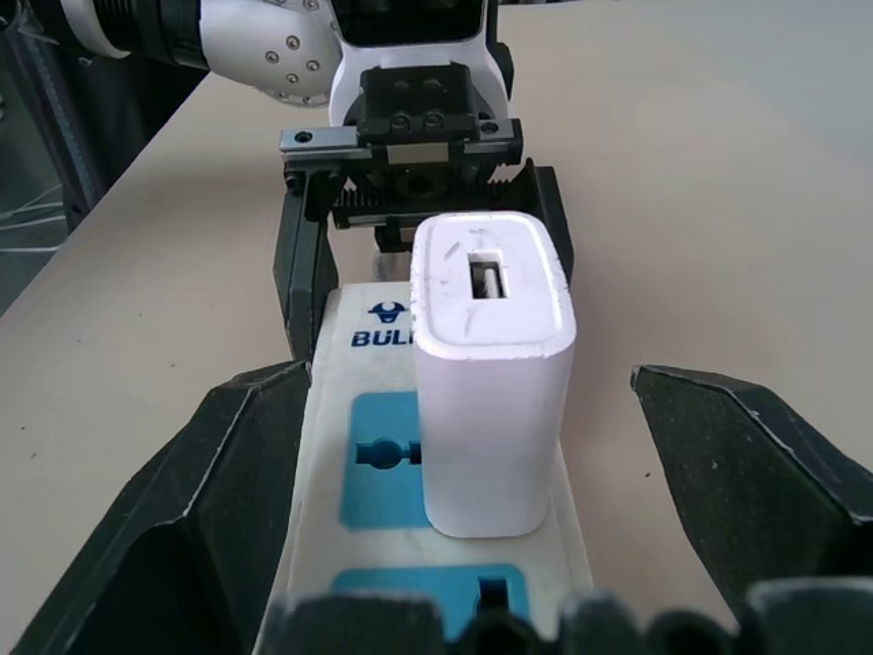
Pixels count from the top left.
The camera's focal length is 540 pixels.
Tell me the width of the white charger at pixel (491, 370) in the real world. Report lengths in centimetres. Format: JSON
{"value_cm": 2.6}
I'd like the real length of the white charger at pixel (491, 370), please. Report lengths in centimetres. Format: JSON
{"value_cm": 6.5}
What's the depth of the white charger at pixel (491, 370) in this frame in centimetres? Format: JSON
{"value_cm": 8.6}
